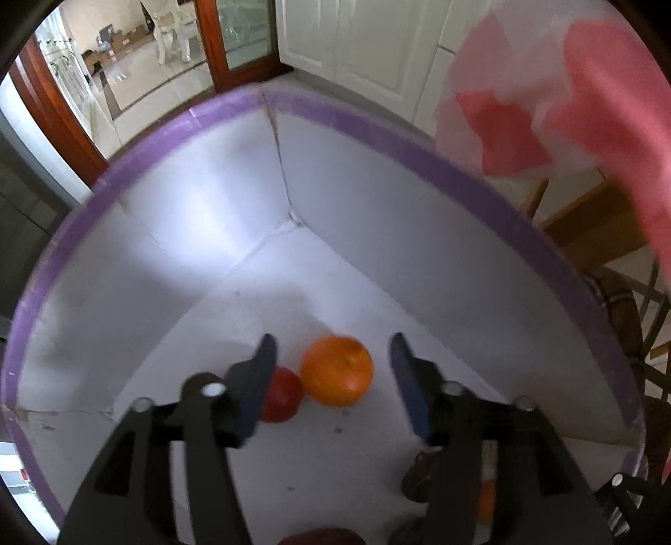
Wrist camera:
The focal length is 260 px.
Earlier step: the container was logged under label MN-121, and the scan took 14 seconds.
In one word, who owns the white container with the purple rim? Unknown
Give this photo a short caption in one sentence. A black two-fingered gripper reaches into a white container with purple edging that holds a few round items.
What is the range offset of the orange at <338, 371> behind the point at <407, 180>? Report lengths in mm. 41 millimeters
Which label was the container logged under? MN-121
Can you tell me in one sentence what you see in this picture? My gripper is above a white, purple-rimmed container with an orange fruit, a round red item and some dark objects inside, with white cabinets and a wood-framed glass door behind it.
